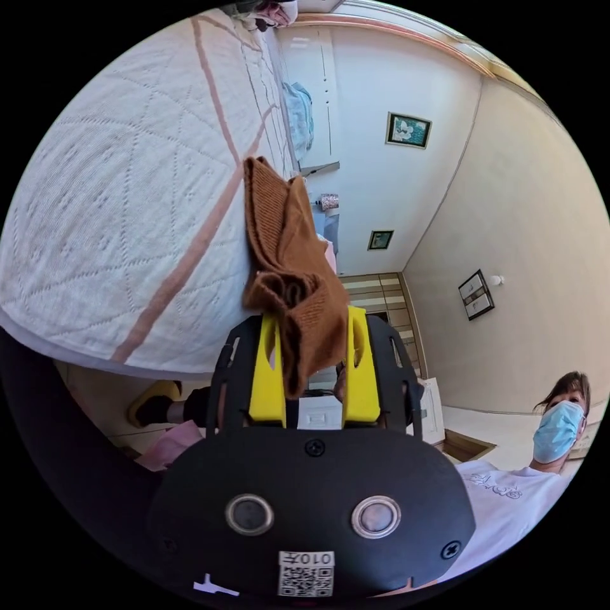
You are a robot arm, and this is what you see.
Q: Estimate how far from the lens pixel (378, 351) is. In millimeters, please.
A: 86 millimeters from the camera.
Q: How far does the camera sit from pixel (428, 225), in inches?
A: About 96.0 inches from the camera.
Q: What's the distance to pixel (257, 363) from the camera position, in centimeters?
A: I'd say 8.1 centimeters.
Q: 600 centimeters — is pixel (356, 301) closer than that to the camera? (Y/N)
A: Y
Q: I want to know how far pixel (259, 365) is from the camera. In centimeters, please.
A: 8.0 centimeters or so.
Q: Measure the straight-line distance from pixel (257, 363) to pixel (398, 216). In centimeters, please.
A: approx 303.9 centimeters
